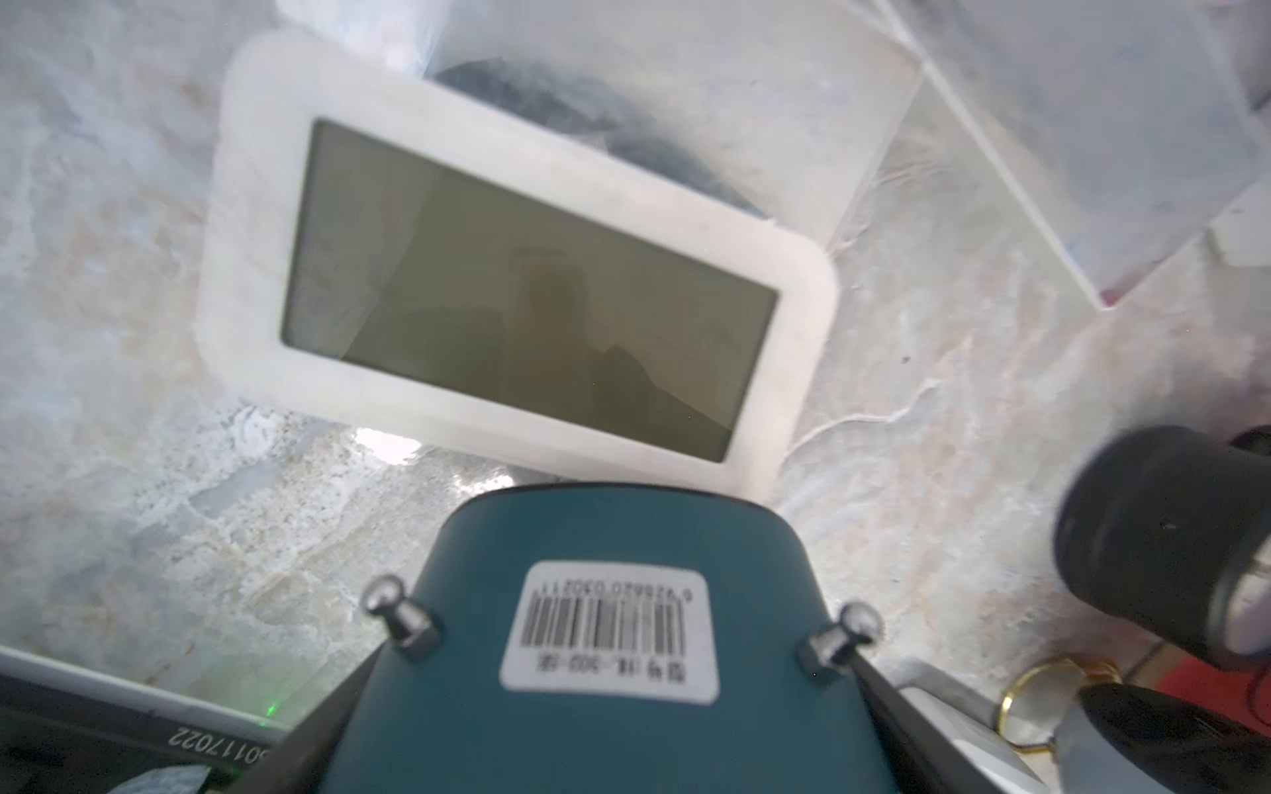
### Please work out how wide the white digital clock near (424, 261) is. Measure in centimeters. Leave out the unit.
7.0

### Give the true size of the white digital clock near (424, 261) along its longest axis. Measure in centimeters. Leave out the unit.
13.7

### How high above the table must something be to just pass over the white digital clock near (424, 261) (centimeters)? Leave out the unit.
4.7

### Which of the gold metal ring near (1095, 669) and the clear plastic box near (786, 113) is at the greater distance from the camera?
gold metal ring

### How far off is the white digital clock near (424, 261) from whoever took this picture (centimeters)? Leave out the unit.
9.6

